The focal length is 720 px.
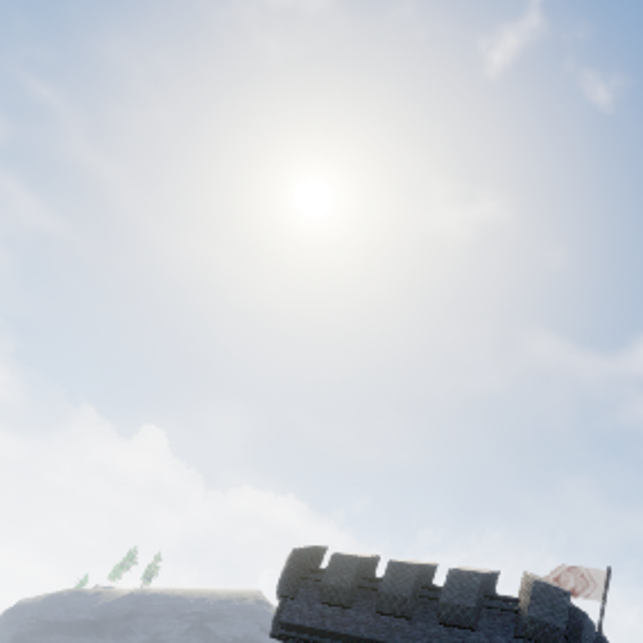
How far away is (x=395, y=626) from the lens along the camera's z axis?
2484cm

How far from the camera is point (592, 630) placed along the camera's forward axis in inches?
936

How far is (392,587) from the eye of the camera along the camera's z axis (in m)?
25.3

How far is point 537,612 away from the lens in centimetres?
2184

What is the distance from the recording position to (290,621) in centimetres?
2737

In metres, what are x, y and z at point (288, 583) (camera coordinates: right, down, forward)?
(-0.84, 10.25, 28.22)

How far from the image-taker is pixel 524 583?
2313cm

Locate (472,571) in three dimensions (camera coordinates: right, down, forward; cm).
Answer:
(536, 875, 2388)

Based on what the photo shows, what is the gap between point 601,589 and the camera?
30.5 metres

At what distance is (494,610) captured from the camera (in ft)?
75.8

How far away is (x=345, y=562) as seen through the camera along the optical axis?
27.1 meters
